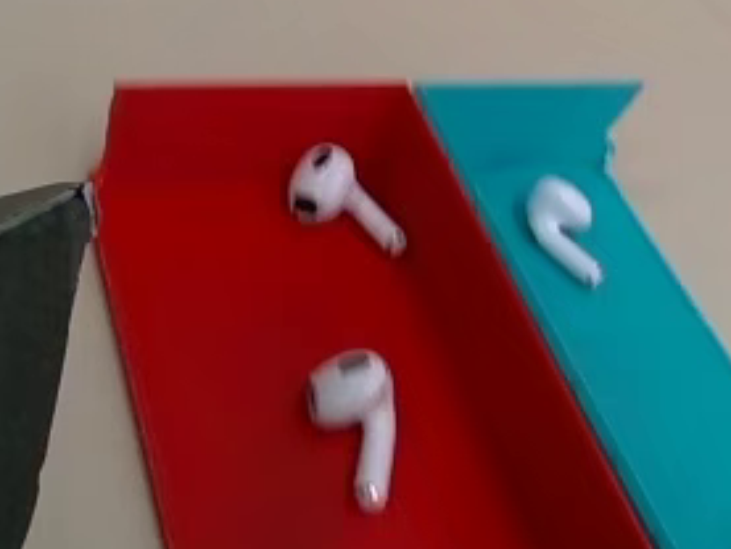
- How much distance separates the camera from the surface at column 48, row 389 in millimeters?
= 92
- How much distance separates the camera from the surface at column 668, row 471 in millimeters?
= 244
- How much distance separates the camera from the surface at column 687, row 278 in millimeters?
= 290
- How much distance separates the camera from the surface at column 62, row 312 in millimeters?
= 95
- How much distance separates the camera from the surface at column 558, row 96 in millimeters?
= 290
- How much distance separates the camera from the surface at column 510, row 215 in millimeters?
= 289
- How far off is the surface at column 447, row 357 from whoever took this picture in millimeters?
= 245
